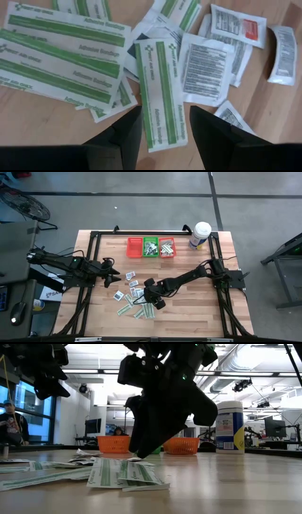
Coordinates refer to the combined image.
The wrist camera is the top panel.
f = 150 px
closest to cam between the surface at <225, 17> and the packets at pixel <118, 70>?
The packets at pixel <118, 70>.
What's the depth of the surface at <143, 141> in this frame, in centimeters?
12.2 cm.
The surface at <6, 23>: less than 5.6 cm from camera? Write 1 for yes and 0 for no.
0
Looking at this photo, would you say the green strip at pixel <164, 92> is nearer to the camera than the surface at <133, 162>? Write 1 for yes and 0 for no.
0
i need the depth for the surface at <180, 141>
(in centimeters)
12.7 cm.
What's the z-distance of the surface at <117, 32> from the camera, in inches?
4.5 in.
